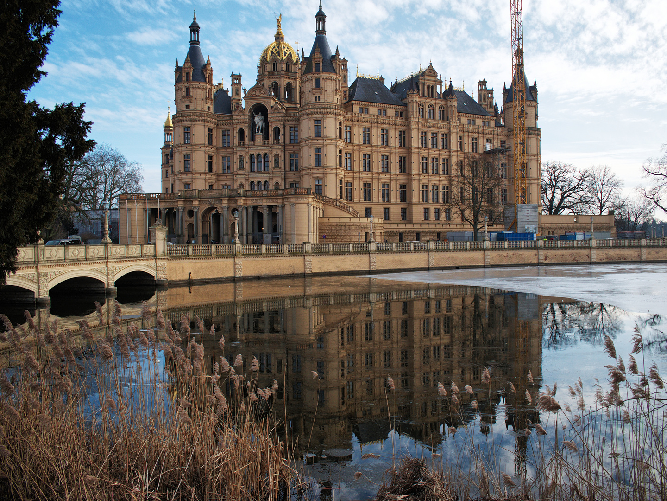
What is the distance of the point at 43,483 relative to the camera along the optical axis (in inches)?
178

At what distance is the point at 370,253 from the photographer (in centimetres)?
3983

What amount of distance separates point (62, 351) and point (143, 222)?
46.5 meters

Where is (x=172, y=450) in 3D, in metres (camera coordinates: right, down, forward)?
(-1.75, 2.18, 5.08)

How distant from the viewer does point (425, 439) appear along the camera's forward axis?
682 cm

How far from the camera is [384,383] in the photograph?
984 cm

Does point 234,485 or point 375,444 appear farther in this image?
point 375,444

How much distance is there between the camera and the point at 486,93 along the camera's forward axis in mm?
69356

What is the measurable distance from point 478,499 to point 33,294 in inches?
959

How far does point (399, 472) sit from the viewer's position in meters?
4.86

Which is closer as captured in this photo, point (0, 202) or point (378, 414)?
point (0, 202)

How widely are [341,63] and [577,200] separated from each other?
139ft

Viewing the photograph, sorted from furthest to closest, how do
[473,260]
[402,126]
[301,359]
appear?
1. [402,126]
2. [473,260]
3. [301,359]

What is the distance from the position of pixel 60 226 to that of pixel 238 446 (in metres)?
56.4

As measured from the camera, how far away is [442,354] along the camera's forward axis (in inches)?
473

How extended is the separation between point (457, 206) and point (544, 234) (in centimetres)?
1342

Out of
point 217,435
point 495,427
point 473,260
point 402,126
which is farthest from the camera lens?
point 402,126

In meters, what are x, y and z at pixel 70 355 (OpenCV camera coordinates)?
(-3.38, 1.34, 6.05)

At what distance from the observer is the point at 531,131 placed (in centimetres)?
6323

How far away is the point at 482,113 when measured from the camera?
6461 centimetres

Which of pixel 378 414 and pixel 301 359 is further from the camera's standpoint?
pixel 301 359

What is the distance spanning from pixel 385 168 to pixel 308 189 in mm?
19133

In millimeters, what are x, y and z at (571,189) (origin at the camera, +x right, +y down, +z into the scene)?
(36511, -9361, 69792)
